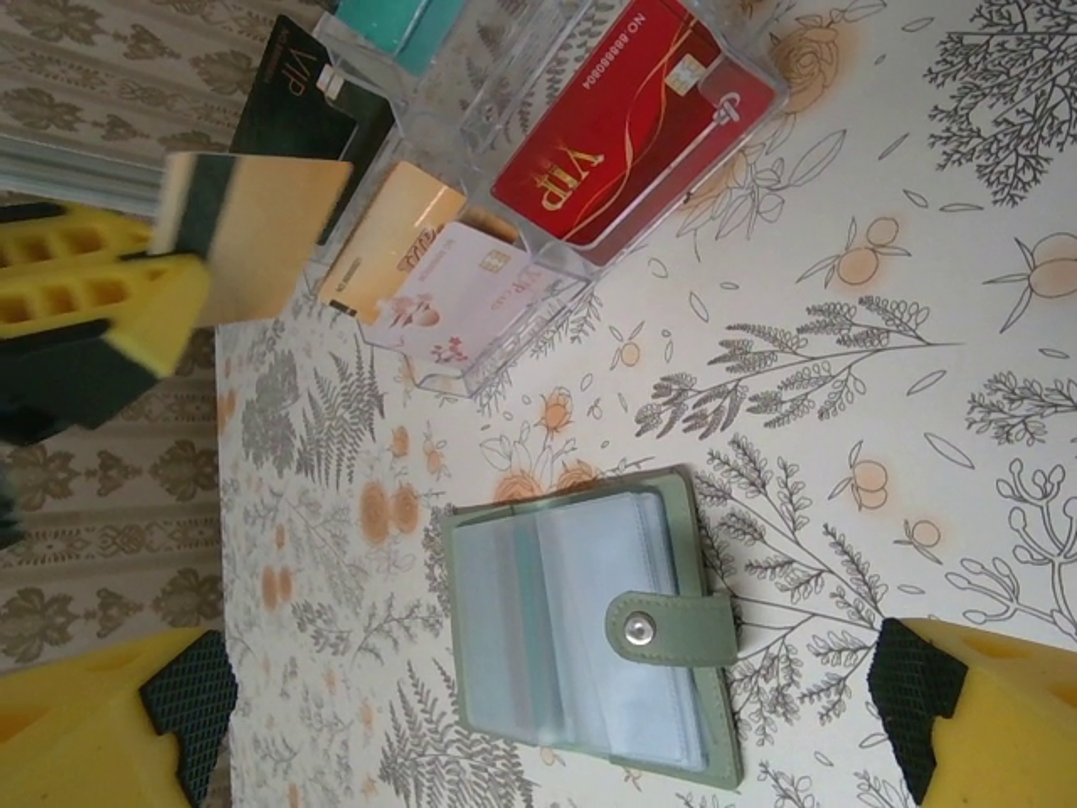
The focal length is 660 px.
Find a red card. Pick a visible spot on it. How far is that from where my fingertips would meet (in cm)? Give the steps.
Where the fingertips would meet: pixel (551, 653), depth ≈ 9.3 cm
Red card: pixel (615, 143), depth ≈ 22.2 cm
Forward = object depth - fingertip depth = 22.2 - 9.3 = 12.9 cm
Right of the fingertips ≈ 2.3 cm
Down from the fingertips ≈ -12.3 cm
Total distance = √(forward² + right² + down²) = √(12.9² + 2.3² + (-12.3)²) = 18.0 cm
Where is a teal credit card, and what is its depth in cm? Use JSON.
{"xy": [409, 29], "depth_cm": 23.0}
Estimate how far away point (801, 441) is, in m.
0.200
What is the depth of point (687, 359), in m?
0.233
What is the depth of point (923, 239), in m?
0.175
